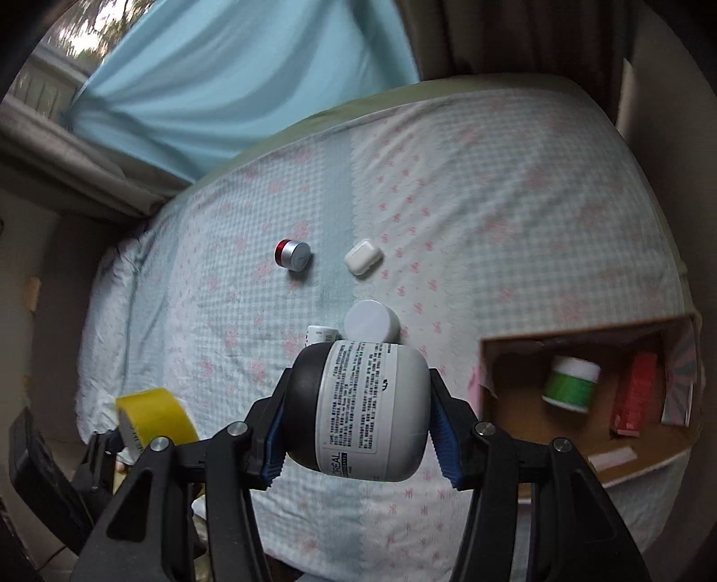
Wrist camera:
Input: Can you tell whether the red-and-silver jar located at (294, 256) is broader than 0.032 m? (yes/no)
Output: Yes
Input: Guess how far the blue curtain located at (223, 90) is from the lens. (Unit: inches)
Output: 24.1 in
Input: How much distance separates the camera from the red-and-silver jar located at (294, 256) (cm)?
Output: 44.7 cm
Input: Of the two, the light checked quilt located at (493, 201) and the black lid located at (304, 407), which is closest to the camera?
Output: The black lid
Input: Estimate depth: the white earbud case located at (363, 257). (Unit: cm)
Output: 42.0 cm
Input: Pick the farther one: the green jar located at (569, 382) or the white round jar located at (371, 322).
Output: The white round jar
